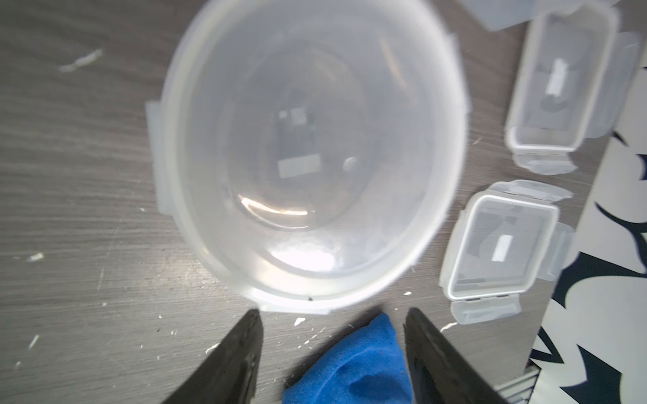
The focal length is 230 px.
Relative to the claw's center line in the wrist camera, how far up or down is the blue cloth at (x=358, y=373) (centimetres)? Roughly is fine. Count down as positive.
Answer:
19
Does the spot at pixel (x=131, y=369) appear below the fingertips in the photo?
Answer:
yes
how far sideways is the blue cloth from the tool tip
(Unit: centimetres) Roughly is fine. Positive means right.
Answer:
3
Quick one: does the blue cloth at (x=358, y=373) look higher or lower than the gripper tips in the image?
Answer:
lower
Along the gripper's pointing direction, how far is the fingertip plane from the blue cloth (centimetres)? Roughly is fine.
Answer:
8
